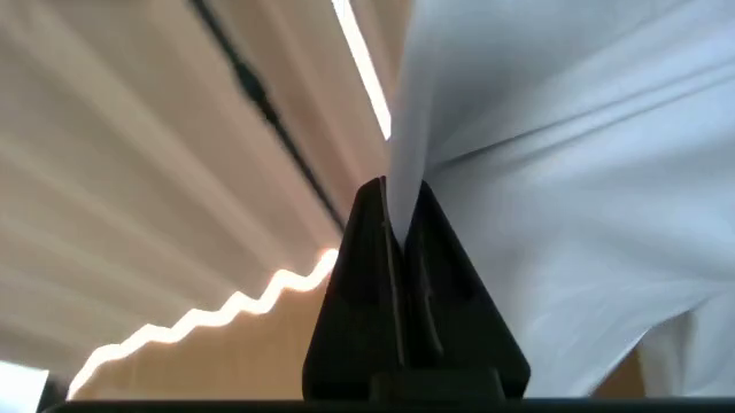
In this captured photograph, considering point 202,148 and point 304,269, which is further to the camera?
point 304,269

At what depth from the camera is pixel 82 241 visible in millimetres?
834

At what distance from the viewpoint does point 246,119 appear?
0.677 metres

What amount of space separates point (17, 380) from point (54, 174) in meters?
0.934

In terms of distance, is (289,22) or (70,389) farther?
(70,389)

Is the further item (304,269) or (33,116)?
(304,269)

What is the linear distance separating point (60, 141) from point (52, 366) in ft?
3.406

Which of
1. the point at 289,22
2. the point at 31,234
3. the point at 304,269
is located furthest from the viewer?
the point at 304,269

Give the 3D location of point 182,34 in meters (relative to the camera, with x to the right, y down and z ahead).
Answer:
(-0.265, -0.250, 0.543)

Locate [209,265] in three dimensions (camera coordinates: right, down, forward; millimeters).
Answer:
(-415, 160, 1004)

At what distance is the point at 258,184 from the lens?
808 millimetres

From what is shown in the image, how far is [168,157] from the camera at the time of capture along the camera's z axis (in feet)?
2.306

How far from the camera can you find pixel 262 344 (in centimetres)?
117.4

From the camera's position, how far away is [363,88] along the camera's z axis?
0.682 metres

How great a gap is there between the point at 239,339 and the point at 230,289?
0.203m

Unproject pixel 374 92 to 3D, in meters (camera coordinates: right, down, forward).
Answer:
(0.020, -0.210, 0.691)

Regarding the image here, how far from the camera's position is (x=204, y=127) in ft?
2.211

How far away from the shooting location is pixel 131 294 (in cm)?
103.3

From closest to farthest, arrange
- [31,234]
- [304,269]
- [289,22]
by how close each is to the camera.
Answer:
[289,22] → [31,234] → [304,269]

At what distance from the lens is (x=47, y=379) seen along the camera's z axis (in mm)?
1274

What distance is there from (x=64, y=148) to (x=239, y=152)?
292 millimetres

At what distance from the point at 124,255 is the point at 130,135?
0.386m

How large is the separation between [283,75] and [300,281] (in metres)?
0.702
